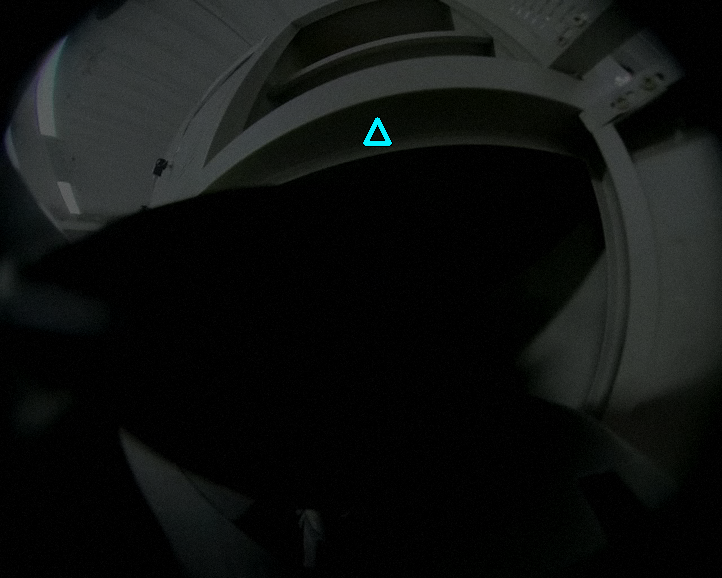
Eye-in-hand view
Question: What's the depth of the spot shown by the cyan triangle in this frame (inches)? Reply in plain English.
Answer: Relative to the camera, the spot shown by the cyan triangle sits at a depth of 2.4 inches.

